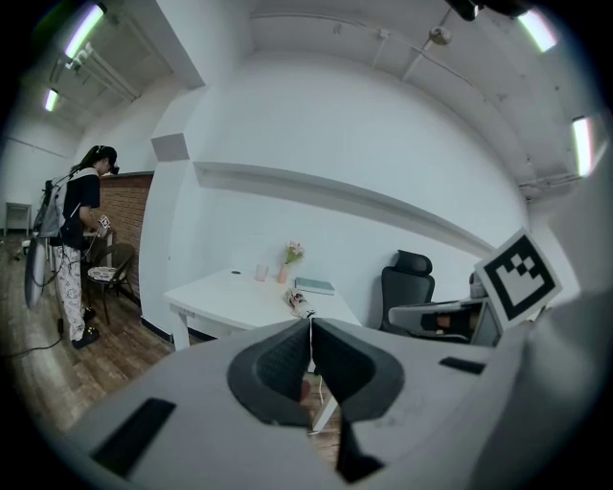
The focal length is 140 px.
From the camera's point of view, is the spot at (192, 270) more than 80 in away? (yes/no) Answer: no
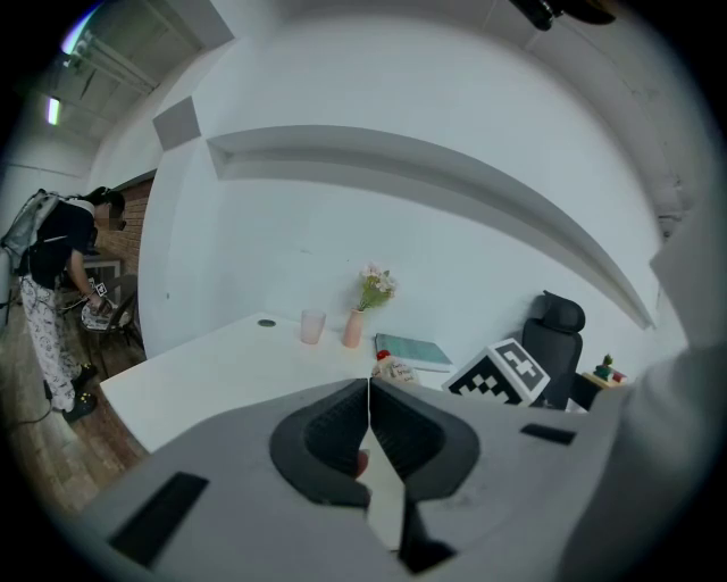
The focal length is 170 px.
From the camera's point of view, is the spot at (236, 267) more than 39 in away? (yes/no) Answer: no
